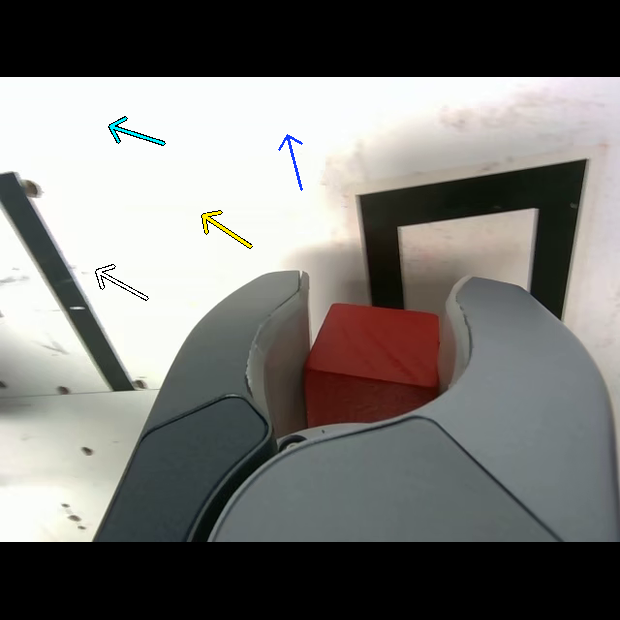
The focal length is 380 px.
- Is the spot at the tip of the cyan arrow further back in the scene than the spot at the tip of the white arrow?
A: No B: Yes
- A
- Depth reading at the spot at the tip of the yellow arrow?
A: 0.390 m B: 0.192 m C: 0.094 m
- B
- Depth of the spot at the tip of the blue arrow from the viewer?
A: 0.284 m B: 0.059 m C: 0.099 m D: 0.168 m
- D
